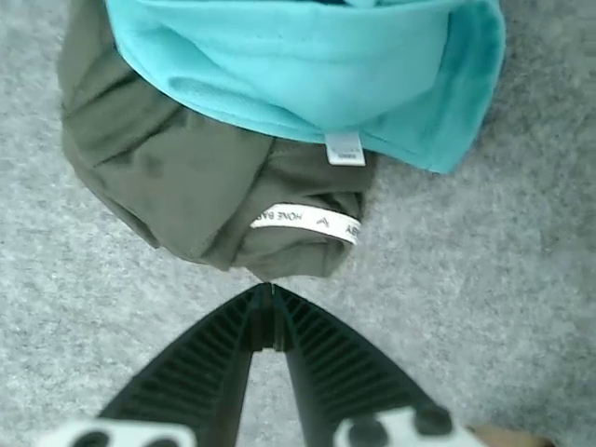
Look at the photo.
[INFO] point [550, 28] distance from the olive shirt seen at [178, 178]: 16.2 cm
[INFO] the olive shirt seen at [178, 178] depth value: 16.1 cm
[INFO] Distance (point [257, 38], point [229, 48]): 0.9 cm
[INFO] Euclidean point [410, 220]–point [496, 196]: 4.0 cm
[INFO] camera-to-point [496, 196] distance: 19.3 cm
